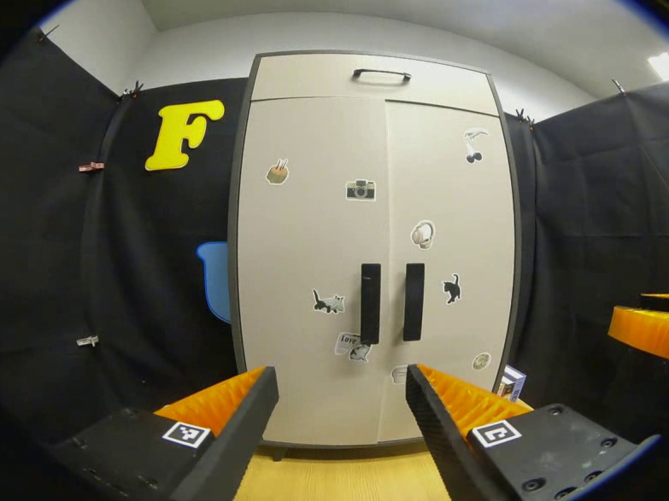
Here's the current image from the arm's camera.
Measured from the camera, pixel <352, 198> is 17.5 inches away.
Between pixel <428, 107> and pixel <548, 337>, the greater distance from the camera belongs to pixel <548, 337>.
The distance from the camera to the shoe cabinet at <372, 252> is 17.5 inches.
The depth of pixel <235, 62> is 34.7 inches.
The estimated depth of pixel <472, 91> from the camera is 17.8 inches.
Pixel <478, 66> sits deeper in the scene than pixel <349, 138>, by 21.8 inches.
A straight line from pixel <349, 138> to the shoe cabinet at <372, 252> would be 9.1 inches long.
